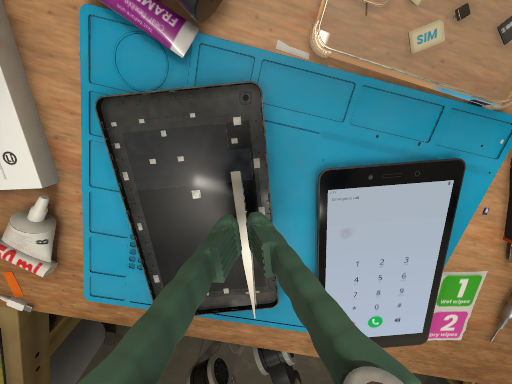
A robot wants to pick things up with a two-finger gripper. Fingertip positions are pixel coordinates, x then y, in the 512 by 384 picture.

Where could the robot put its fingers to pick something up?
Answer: [[117, 212], [144, 210]]

